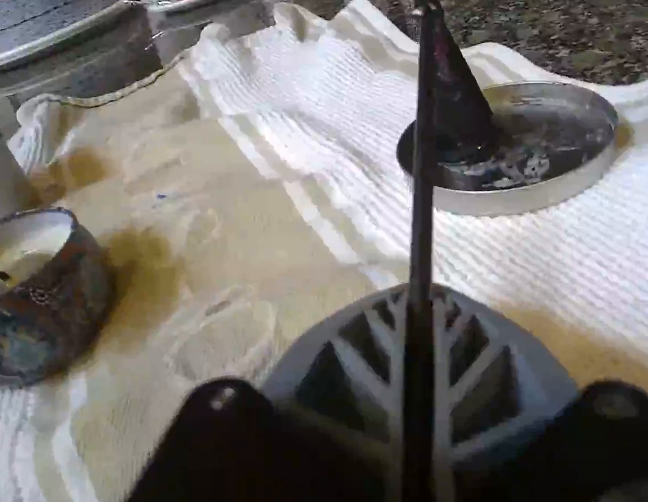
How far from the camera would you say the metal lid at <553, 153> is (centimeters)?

It's 17.8 centimeters away.

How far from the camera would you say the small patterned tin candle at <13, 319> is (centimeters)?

It's 16.2 centimeters away.

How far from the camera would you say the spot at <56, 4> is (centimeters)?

It's 72.8 centimeters away.

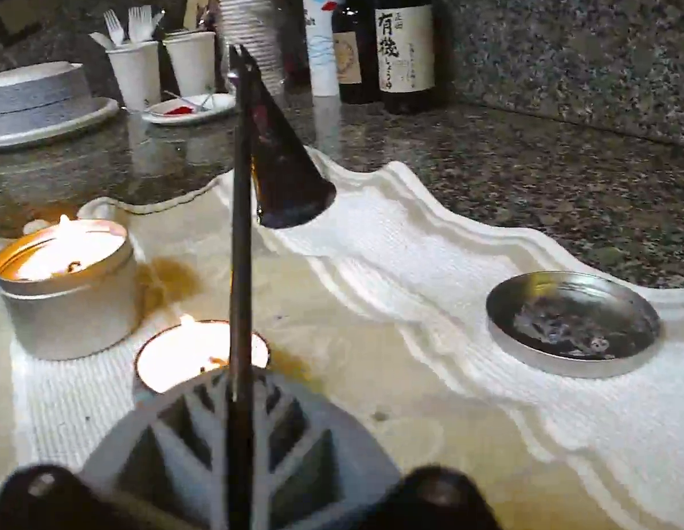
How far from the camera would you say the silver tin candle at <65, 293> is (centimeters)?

It's 27.0 centimeters away.

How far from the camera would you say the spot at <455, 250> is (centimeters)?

It's 37.8 centimeters away.

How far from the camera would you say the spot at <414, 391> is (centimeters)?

It's 26.2 centimeters away.

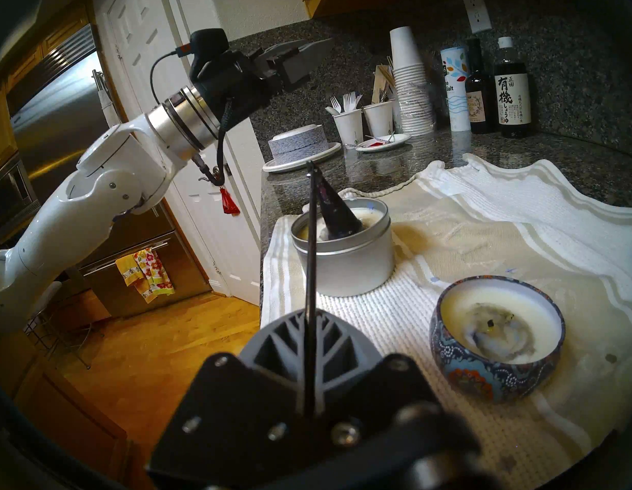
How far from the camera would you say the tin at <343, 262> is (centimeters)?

It's 17.7 centimeters away.

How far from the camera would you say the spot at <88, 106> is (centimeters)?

It's 125.5 centimeters away.

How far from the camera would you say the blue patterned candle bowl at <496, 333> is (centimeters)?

It's 10.9 centimeters away.

